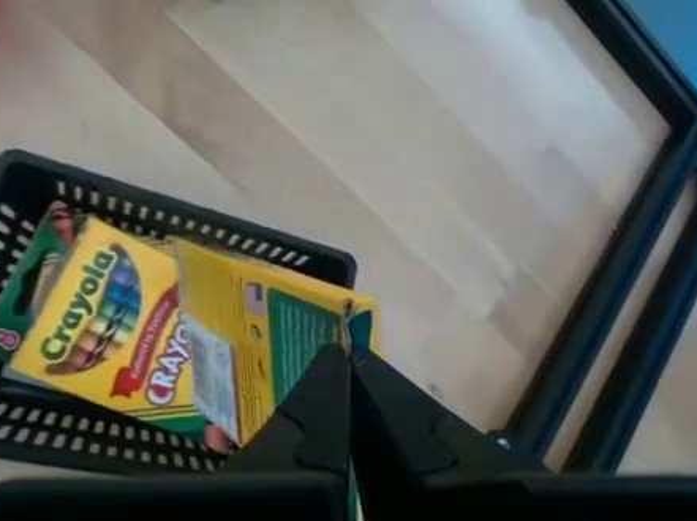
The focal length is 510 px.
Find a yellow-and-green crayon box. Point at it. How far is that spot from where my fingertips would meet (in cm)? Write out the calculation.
Where the fingertips would meet: at (352, 368), depth ≈ 10.9 cm
Yellow-and-green crayon box: at (103, 348), depth ≈ 21.0 cm
Ahead = object depth − fingertip depth = 21.0 − 10.9 = 10.1 cm
Right of the fingertips ≈ -9.2 cm
Down from the fingertips ≈ 0.9 cm
Distance = √(ahead² + right² + down²) = √(10.1² + (-9.2)² + 0.9²) = 13.7 cm
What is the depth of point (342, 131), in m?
0.307
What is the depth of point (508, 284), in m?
0.338
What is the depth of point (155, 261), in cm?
21.8
